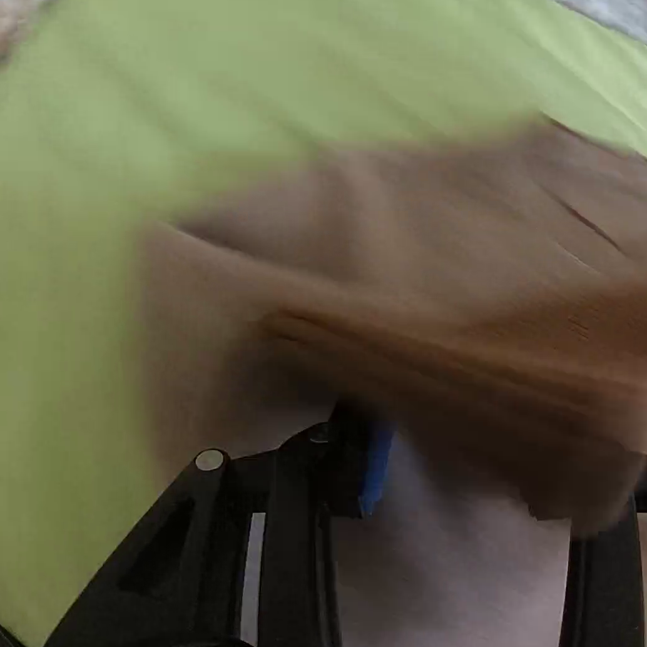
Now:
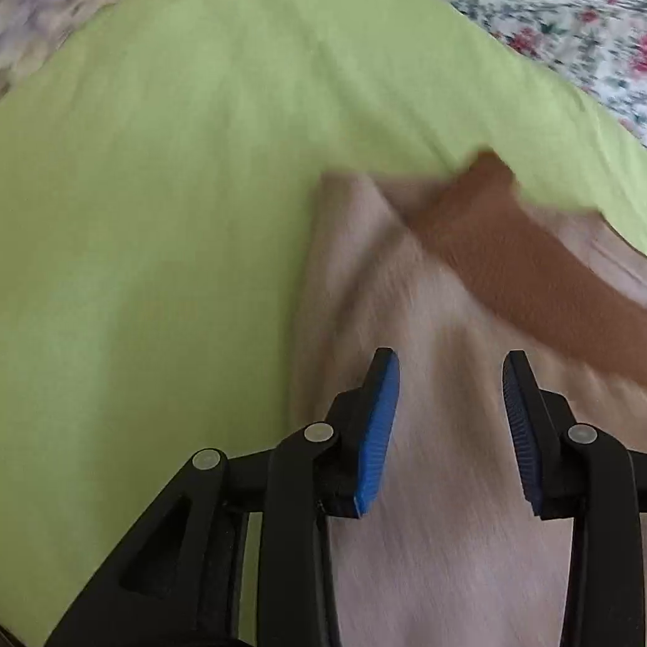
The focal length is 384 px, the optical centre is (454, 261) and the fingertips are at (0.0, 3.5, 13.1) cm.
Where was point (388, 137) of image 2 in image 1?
[232, 143]
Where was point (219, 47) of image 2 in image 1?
[43, 137]
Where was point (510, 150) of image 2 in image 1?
[405, 86]
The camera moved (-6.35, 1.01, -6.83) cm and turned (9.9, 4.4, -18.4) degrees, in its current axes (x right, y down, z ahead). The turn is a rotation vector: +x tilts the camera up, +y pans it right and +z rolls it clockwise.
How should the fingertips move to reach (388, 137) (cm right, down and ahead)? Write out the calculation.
In image 1: (232, 143)
Lens distortion: too large to triangulate
Estimated depth ≈ 22.9 cm
Right of the camera ≈ -4.1 cm
Down from the camera ≈ -7.7 cm
Offset = (right, down, depth) − fingertips = (-4.1, -7.7, 22.9) − (0.0, 3.5, 13.1) = (-4.1, -11.2, 9.8) cm
Between the fingers? no
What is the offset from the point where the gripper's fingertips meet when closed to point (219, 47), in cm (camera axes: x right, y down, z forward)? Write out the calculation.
In image 1: (43, 137)
Lens distortion: too large to triangulate
Estimated depth ≈ 18.0 cm
Right of the camera ≈ -14.7 cm
Down from the camera ≈ -13.3 cm
Offset = (right, down, depth) − fingertips = (-14.7, -13.3, 18.0) − (0.0, 3.5, 13.1) = (-14.7, -16.8, 4.9) cm
Between the fingers? no
